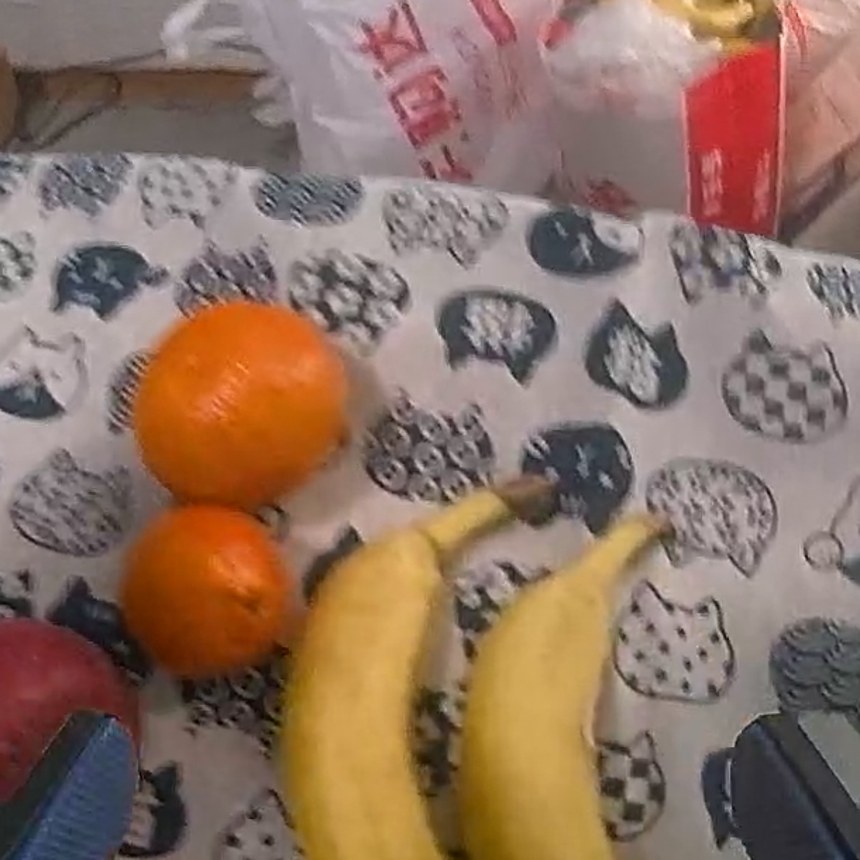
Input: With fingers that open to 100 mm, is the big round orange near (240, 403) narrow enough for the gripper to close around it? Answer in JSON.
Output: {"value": true}
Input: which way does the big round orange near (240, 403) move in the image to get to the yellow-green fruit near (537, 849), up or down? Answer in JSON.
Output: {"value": "down"}
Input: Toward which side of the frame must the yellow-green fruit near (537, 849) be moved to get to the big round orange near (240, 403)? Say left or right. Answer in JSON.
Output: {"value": "left"}
